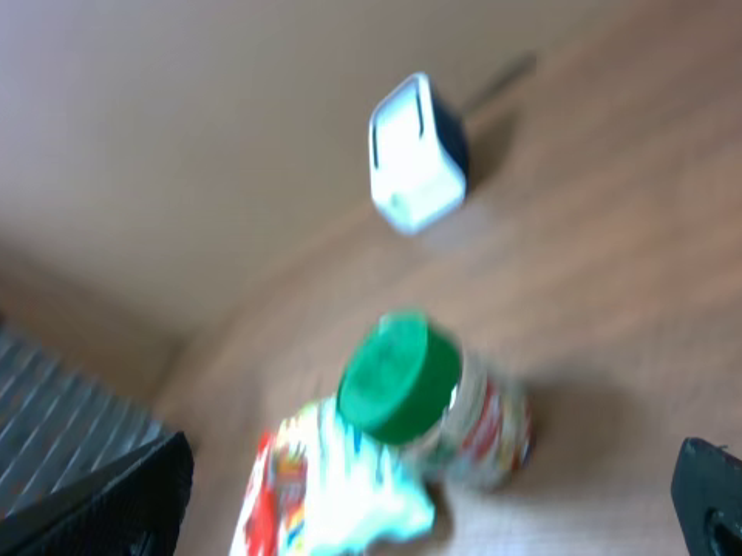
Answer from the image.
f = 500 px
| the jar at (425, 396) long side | 10.2 centimeters |
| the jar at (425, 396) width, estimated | 6.0 centimeters |
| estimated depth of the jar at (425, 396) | 21.8 centimeters |
